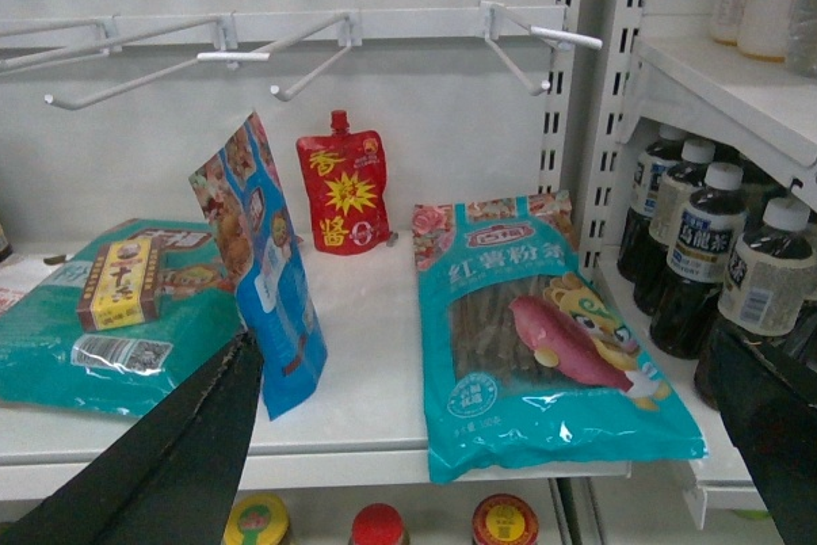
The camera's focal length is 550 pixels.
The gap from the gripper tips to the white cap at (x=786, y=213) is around 0.44 metres.
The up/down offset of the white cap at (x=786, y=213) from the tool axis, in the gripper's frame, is 0.14 metres down.
